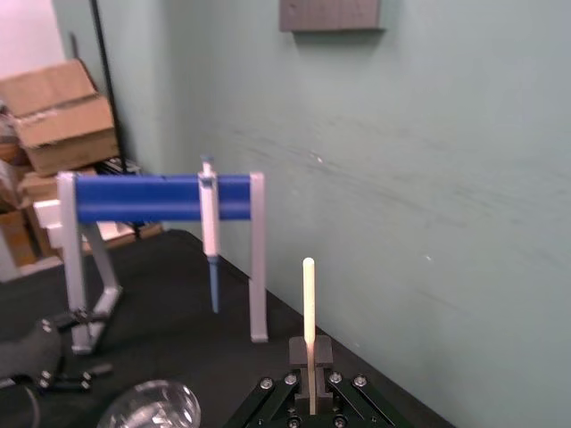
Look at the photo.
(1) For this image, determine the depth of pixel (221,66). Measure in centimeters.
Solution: Looks like 105.8 cm.
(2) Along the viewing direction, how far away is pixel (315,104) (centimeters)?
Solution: Estimated at 84.0 cm.
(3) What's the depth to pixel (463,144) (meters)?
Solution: Its depth is about 0.622 m.
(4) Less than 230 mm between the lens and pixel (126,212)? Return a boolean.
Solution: False
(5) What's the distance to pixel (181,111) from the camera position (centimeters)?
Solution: It's about 131.3 cm away.
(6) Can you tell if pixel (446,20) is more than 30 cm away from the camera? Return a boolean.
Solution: True
